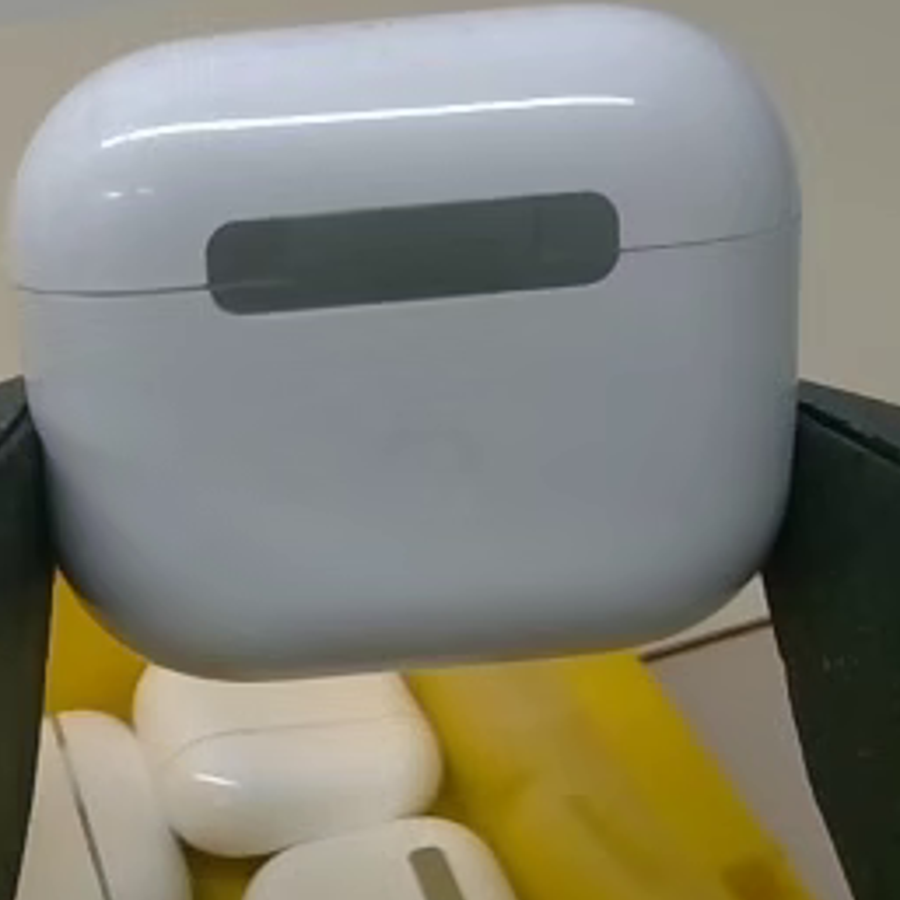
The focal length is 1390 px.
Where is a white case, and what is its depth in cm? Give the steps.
Location: (414, 309)
Endpoints: (28, 375), (792, 308)
Apparent size = sqrt((792 - 28)**2 + (375 - 308)**2) = 767 px
Physical size ~ 4.7 cm
Distance from the camera = focal length * physical size / apparent size = 1390 * 4.7 / 767 = 8.5 cm
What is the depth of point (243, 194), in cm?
8.1
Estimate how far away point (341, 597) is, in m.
0.087
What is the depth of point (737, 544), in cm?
8.7
